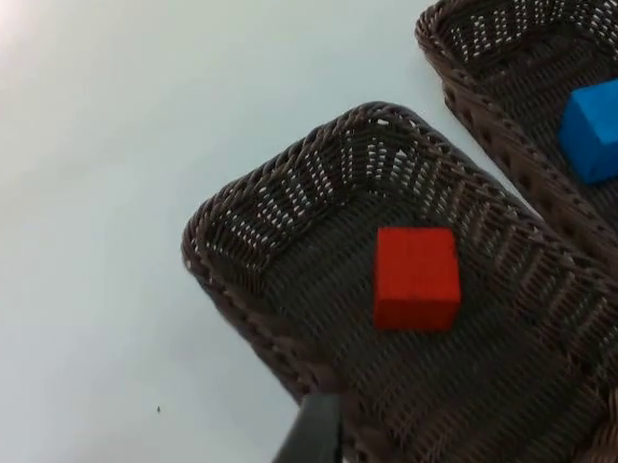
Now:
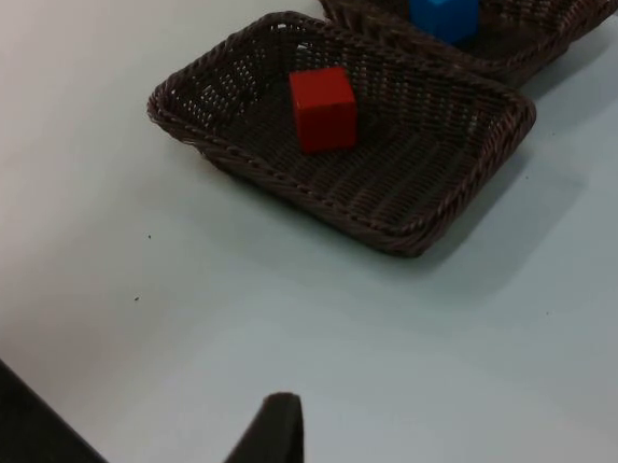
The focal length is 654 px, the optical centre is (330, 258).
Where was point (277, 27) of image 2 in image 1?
[376, 122]
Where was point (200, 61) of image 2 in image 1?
[267, 169]
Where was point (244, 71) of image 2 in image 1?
[322, 177]
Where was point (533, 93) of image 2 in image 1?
out of view
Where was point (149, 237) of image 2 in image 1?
[156, 412]
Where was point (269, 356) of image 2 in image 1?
out of view
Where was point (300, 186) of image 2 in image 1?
[360, 439]
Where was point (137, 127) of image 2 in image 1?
[174, 214]
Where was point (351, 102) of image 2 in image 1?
[455, 300]
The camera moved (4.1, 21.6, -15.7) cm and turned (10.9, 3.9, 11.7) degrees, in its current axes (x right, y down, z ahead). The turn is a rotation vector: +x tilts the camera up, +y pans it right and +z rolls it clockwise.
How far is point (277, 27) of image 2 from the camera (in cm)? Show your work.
In image 1: (376, 122)
Lens distortion: small
Corrected for the turn = (376, 122) rotated by (-10.9, -3.9, -11.7) degrees = (316, 246)
Disparity in y = 246 - 27 = 219 px
Pixels from centre = 246 - 258 = -12 px
Depth = (focal length * move down - pixels from centre * move ahead) / disparity = (654 * 21.6 - (-12) * (-15.7)) / 219 = (14126.4 - 188.4) / 219 = 13938 / 219 = 63.6 cm
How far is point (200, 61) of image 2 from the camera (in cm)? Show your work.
In image 1: (267, 169)
Lens distortion: small
Corrected for the turn = (267, 169) rotated by (-10.9, -3.9, -11.7) degrees = (218, 312)
Disparity in y = 312 - 61 = 251 px
Pixels from centre = 312 - 258 = 54 px
Depth = (focal length * move down - pixels from centre * move ahead) / disparity = (654 * 21.6 - 54 * (-15.7)) / 251 = (14126.4 - (-847.8)) / 251 = 14974.2 / 251 = 59.7 cm
